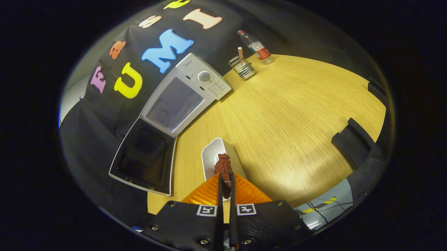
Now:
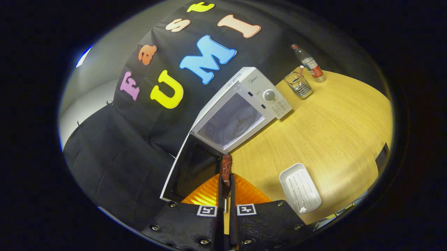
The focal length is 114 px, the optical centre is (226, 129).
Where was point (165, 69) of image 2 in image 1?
[128, 61]
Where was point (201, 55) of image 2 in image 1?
[161, 47]
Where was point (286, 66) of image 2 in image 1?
hidden
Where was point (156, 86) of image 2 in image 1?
[119, 78]
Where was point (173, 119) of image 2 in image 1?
[133, 108]
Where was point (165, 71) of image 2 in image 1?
[128, 63]
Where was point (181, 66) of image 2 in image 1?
[143, 58]
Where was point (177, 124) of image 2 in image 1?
[137, 114]
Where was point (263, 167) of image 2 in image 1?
[199, 146]
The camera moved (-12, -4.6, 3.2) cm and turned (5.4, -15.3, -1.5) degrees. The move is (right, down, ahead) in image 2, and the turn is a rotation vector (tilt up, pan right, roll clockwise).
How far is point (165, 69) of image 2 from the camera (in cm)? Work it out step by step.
Match in image 1: (128, 61)
Lens distortion: too large to triangulate
Estimated depth ≈ 67.2 cm
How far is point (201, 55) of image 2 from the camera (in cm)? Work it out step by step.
Match in image 1: (161, 47)
Lens distortion: too large to triangulate
Estimated depth ≈ 60.1 cm
